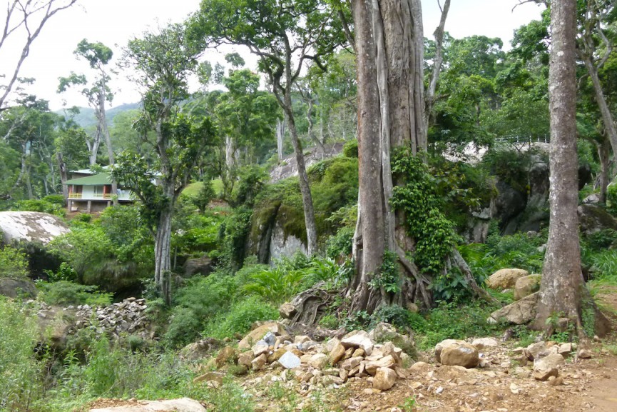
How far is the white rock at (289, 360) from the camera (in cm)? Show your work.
Edges: (284, 352), (299, 367)
Physical size ≈ 25.1 cm
Size in pixels = √((299 − 284)² + (367 − 352)²) = 21 px
Focal length ≈ 450 px
Depth = focal length × physical size ÷ size in pixels = 450 × 25.1 ÷ 21 = 537.9 cm
